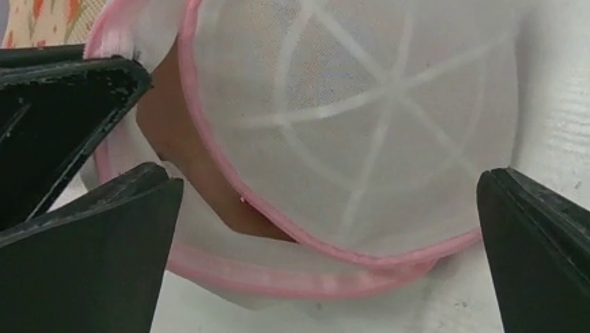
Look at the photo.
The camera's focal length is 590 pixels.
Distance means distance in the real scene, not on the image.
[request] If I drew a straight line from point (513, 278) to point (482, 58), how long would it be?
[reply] 12.8 centimeters
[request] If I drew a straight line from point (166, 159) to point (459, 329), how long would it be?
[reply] 15.5 centimeters
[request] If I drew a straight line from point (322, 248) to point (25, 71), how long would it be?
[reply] 12.4 centimeters
